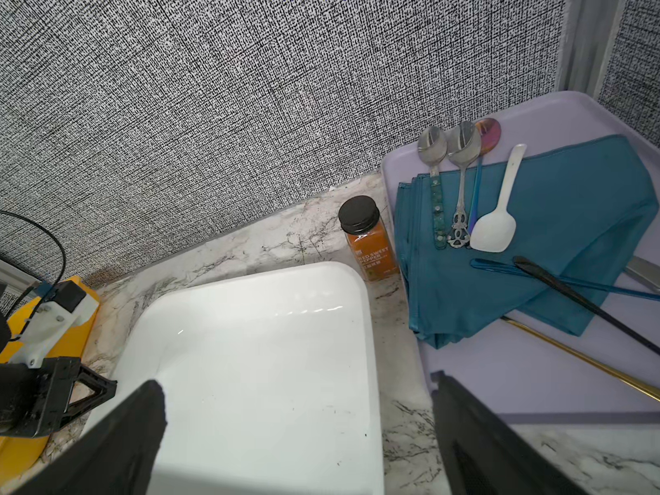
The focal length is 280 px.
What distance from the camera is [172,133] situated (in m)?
0.463

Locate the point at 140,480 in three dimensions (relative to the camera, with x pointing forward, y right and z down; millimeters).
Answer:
(78, -57, 65)

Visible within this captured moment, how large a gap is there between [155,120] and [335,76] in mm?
315

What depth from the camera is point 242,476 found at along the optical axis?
29.2cm

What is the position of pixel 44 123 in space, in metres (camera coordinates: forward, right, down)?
(0.425, -0.505, -0.205)

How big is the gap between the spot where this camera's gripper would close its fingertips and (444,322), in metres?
0.223

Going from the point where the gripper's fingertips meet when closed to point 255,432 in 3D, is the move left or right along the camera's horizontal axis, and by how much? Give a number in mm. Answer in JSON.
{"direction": "left", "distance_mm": 75}

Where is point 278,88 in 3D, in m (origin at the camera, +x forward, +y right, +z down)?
(0.435, -0.085, -0.240)

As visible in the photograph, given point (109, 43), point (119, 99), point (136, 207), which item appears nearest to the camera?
point (109, 43)

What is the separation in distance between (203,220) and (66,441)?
1.384 ft

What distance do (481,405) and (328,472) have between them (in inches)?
9.77

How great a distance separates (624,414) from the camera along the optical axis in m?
0.235

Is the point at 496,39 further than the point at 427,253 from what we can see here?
Yes

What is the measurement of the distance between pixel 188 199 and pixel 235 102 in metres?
0.226

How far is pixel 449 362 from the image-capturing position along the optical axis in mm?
291

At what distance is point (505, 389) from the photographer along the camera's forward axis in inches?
10.44

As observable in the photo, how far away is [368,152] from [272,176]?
0.188 meters

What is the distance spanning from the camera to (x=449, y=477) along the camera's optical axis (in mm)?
95

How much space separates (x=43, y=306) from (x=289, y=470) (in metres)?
0.312

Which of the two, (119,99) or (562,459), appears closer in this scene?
(562,459)

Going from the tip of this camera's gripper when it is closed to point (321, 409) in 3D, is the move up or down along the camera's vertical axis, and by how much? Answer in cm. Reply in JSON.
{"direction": "down", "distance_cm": 11.4}

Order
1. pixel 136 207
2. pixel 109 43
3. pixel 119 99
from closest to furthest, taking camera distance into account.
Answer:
pixel 109 43 → pixel 119 99 → pixel 136 207

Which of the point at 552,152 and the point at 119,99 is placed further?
the point at 119,99

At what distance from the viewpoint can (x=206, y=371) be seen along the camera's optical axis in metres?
0.374

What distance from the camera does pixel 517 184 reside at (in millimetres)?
373

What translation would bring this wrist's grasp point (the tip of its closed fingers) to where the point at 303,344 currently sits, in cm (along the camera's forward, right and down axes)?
(25.7, -2.4, 6.6)

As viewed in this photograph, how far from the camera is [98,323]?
0.565 meters
